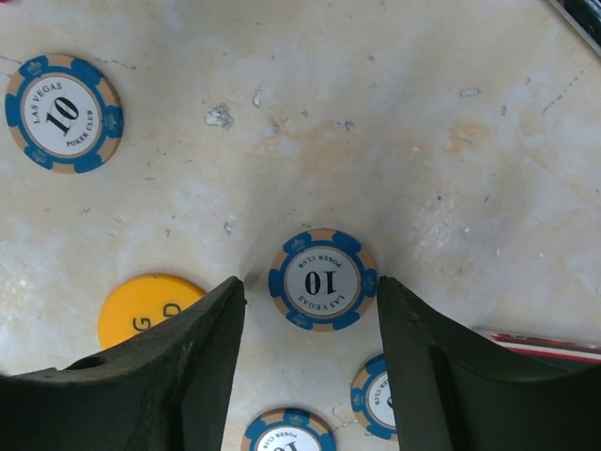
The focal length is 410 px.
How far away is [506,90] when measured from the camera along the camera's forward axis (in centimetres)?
13.1

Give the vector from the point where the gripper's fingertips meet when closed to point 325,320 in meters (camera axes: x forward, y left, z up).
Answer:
(0.006, -0.005, -0.015)

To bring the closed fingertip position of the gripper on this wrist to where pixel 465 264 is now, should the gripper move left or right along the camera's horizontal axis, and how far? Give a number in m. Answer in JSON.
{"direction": "right", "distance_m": 0.056}

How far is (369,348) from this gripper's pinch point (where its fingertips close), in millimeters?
36

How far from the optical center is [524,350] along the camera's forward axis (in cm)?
14.8

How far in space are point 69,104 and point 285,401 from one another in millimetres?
136

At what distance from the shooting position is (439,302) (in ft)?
0.492

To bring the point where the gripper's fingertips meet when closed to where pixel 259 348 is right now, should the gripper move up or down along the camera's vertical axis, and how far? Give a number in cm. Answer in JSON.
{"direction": "down", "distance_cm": 2.7}

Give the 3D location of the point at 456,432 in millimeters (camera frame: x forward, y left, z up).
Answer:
(64, -25, -34)

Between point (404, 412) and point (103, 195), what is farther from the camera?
point (103, 195)

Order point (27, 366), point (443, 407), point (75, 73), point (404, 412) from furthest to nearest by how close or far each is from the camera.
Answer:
1. point (27, 366)
2. point (75, 73)
3. point (404, 412)
4. point (443, 407)

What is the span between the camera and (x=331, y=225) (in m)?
0.147

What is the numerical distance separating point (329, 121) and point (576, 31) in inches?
3.35

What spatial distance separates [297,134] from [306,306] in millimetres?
64

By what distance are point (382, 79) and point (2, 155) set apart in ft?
0.452

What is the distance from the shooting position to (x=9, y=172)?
0.499 feet

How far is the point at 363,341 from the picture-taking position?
15.6 cm

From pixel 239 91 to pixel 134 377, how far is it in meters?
0.103

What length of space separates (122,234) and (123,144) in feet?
0.109

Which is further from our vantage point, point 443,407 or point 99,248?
point 99,248

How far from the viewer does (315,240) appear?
14.8 centimetres

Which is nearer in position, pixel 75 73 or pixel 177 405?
pixel 177 405

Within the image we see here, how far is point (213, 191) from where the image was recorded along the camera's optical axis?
148mm

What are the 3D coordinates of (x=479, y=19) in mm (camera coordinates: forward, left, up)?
(127, -58, 67)

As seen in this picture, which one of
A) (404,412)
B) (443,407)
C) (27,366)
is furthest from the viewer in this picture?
(27,366)

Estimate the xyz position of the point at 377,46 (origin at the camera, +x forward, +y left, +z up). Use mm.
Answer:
(132, -25, 59)

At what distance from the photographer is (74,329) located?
0.541ft
